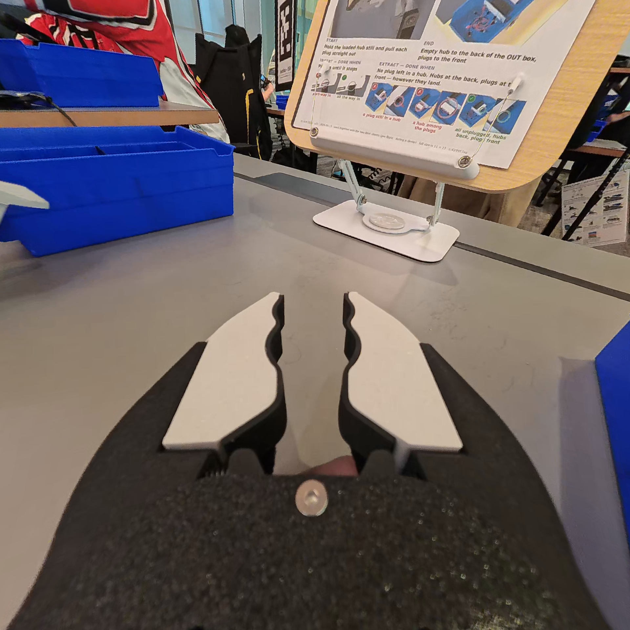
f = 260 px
[request] Camera-to-surface at (44,262) range? I need it in inches. Roughly is fine. Say it as you would aloud.
[reply] twelve inches
[request] please estimate depth for the surface at (243,60)
I need it in inches. Roughly is fine. Say it as you would aloud.
[reply] forty-eight inches
[request] Calculate the distance from the surface at (243,60) to the surface at (2,547). I need it in inches. Roughly is fine. Say it as you would aloud.
[reply] sixty-seven inches
[request] So which is further, the surface at (2,547) or the surface at (185,83)?
[reply] the surface at (185,83)
